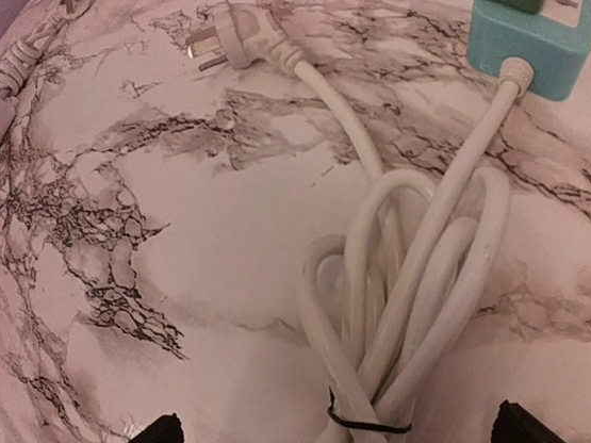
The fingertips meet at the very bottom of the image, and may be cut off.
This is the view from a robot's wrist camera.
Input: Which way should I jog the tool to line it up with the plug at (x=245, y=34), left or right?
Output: Left.
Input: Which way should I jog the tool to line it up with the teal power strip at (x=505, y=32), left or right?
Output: Right.
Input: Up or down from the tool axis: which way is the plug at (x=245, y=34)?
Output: Up.
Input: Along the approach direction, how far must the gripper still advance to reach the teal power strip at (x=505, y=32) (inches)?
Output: 2.8in.
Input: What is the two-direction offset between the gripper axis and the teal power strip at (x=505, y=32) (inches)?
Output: Right: 2.5in and up: 4.5in.
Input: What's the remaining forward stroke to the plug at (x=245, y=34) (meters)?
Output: 0.117m.
